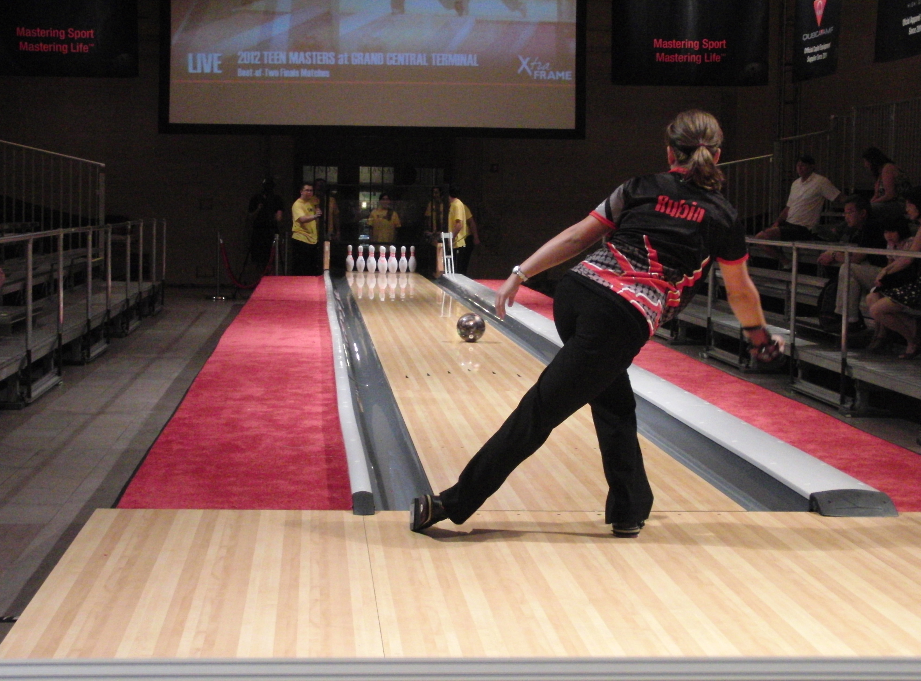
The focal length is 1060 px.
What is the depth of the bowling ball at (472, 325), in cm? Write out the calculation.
Edges: (470, 312), (470, 342)
Real size ≈ 19.7 cm
Apparent size = 342 - 312 = 30 px
Distance = focal length × real size / apparent size = 1060 × 19.7 / 30 = 696.1 cm
